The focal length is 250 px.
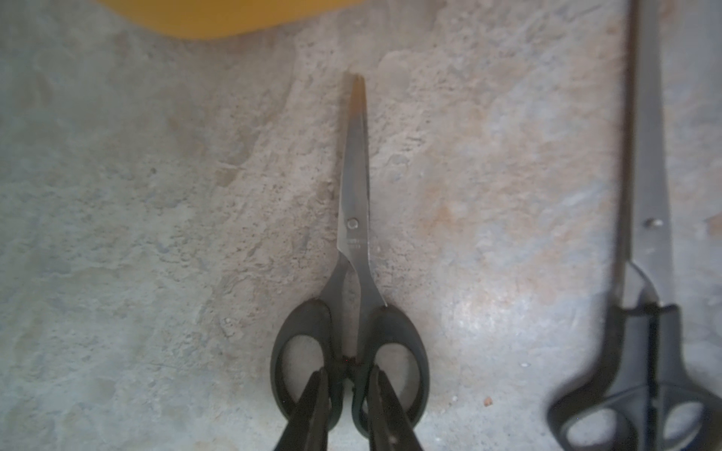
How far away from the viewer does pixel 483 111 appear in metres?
0.074

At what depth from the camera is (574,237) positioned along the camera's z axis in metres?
0.078

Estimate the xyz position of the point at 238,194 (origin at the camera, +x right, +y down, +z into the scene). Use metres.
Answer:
(-0.039, -0.013, 0.086)

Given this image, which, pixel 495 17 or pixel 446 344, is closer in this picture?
pixel 495 17

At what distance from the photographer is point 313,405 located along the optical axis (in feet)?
0.239

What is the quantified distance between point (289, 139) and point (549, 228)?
86 millimetres

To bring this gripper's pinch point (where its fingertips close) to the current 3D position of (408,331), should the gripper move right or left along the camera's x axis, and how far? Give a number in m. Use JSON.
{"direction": "right", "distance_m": 0.019}

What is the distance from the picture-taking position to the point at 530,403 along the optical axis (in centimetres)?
9.0

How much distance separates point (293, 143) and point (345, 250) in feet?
0.121

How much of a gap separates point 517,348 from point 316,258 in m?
0.075

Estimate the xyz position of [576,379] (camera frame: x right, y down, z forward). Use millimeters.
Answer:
(77, 47, 87)

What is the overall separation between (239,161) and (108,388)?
111mm

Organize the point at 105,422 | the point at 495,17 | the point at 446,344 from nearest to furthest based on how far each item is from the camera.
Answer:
the point at 495,17 → the point at 446,344 → the point at 105,422

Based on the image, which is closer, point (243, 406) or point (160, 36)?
point (160, 36)

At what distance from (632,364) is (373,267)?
88 mm

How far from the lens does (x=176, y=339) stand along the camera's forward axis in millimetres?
100

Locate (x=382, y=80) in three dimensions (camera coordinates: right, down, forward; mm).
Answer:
(9, -43, 75)

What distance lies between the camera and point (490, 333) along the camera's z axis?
8.7 centimetres

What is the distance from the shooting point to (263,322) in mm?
94

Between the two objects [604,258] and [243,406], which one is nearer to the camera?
[604,258]

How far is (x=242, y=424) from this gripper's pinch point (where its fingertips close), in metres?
0.052

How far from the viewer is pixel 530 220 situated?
0.257 feet

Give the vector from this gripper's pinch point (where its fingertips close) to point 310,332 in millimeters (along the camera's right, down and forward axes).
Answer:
(-15, -19, -7)

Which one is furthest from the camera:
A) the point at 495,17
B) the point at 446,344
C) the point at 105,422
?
the point at 105,422

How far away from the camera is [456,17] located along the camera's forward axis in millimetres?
70

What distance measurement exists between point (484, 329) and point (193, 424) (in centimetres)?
12.4

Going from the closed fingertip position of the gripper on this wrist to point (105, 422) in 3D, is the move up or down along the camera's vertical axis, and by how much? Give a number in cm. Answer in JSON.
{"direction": "down", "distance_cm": 2.8}
